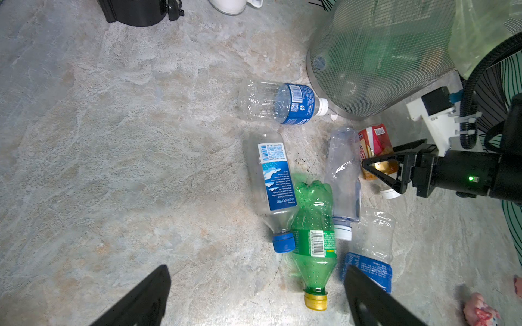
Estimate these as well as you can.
Considering only vertical motion in the image, which direction moves the gripper away from the blue-labelled bottle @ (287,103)?
down
To be placed on the green-and-white label, does the blue-labelled bottle have to go down or up in the frame?
down
Relative to the green-and-white label, is the gripper on the right or the left in this photo?
left
Toward which side of the picture must the blue-labelled bottle be pushed to come into line with the gripper?
left
